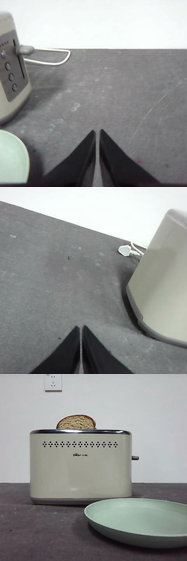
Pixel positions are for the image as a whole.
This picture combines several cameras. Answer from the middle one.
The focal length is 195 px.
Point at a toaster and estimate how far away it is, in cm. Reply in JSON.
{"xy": [173, 288], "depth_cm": 27.7}
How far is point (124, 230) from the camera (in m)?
0.744
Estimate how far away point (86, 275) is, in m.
0.439
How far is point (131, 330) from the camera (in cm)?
33.2
